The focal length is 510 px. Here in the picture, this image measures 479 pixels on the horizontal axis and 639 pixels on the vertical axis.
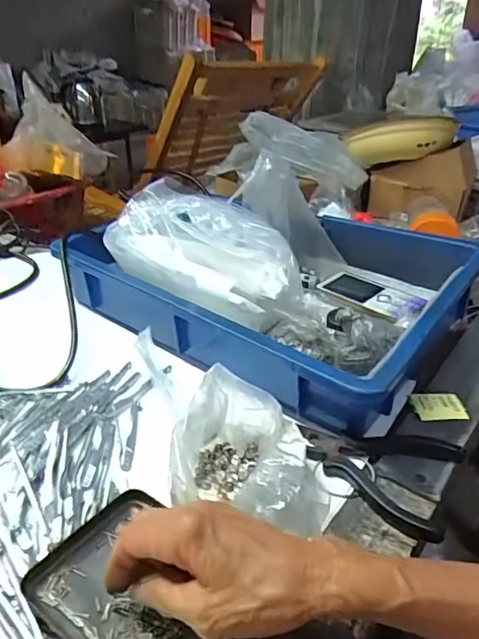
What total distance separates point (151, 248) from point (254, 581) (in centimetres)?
36.6

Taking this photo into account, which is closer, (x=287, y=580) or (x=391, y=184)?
(x=287, y=580)

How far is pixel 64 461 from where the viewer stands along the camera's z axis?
39.5cm

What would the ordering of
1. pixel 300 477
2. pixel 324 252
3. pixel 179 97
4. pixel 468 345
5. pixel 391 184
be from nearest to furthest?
pixel 300 477, pixel 468 345, pixel 324 252, pixel 391 184, pixel 179 97

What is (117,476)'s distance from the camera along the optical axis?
1.294ft

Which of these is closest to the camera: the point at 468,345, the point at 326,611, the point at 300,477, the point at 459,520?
the point at 326,611

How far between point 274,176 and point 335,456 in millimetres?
344

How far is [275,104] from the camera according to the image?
6.582 feet

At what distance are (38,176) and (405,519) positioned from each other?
101.9 cm

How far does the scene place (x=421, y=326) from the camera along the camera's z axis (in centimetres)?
43.8

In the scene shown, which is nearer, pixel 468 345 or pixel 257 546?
pixel 257 546

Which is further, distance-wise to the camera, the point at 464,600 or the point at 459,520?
the point at 459,520

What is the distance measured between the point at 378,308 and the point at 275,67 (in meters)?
1.423

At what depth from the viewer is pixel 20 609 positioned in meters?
0.293

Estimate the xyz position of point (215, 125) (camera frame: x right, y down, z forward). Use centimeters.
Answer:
(-7.5, -61.7, 162.0)

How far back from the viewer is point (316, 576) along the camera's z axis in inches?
9.77

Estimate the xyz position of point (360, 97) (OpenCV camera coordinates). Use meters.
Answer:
(0.454, -0.834, 1.912)

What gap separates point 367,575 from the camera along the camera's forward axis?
0.830 feet

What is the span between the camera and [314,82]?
5.766 ft

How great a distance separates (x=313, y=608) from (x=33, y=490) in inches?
9.13

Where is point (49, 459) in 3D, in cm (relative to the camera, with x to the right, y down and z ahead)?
(-14.9, 10.9, 39.8)

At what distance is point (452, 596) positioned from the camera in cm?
25.7

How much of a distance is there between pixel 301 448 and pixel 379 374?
8.5cm
